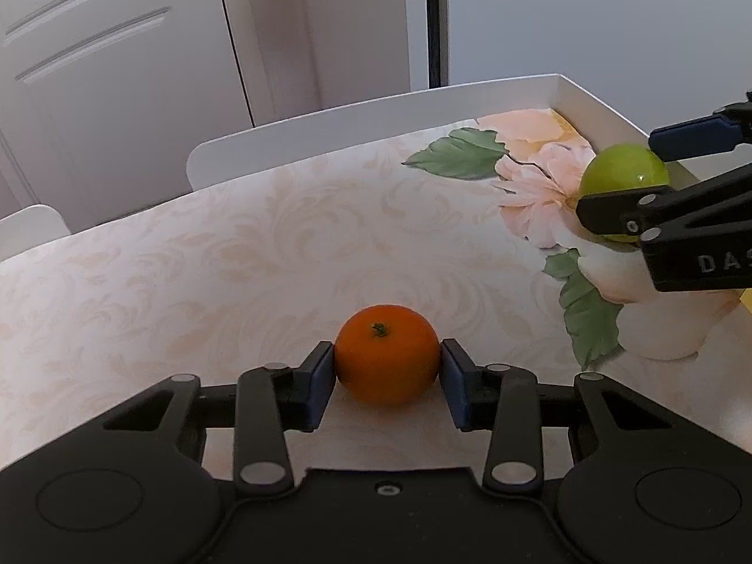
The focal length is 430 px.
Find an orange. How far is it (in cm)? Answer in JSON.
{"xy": [386, 349], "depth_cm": 13.4}
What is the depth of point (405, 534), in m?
0.049
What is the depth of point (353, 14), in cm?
45.9
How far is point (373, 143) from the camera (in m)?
0.278
